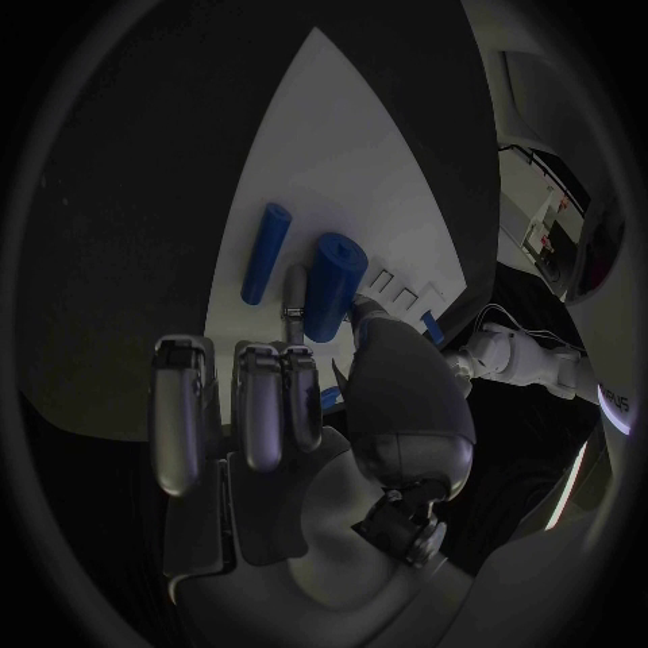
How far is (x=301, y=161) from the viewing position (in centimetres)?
8.8

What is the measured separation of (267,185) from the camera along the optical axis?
0.296 feet

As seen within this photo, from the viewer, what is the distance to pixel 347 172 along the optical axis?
0.100 meters

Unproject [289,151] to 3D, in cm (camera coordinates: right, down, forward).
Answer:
(-1.6, -7.5, 8.1)

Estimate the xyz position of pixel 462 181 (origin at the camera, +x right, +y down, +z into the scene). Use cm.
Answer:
(14.4, -11.5, 12.7)

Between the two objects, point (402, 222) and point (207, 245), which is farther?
point (402, 222)

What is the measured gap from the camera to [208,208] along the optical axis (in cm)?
8.7

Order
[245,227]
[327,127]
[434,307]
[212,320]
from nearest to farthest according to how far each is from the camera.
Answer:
[327,127]
[245,227]
[212,320]
[434,307]

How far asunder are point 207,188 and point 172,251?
42mm

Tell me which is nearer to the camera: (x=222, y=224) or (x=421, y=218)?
(x=222, y=224)

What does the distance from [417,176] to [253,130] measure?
122 mm

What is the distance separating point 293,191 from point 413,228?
11.7 cm

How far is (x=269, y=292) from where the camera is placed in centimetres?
14.0

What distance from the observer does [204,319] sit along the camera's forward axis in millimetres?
136

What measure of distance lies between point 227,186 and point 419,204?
0.492ft

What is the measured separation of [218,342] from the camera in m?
0.153

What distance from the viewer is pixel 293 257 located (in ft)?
0.415
